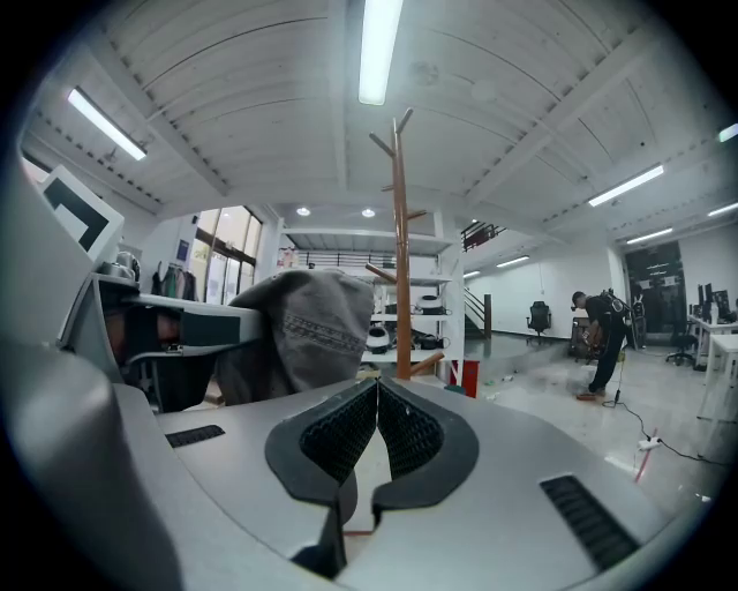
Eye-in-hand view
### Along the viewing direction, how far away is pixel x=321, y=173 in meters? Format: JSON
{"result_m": 2.05}

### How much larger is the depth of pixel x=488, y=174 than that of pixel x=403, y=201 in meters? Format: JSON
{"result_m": 1.37}

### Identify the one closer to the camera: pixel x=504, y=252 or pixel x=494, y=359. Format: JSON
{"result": "pixel x=494, y=359"}

